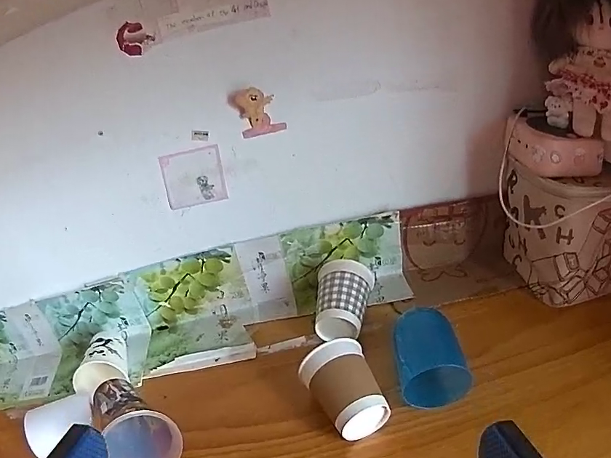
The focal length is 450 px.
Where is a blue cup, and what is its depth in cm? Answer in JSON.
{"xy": [419, 339], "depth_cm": 44.2}
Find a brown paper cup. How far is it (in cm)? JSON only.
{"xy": [334, 372], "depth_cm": 42.2}
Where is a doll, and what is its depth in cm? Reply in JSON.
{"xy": [597, 30], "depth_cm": 34.8}
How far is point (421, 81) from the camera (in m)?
0.467
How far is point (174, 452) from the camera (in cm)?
43.0
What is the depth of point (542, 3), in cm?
39.6
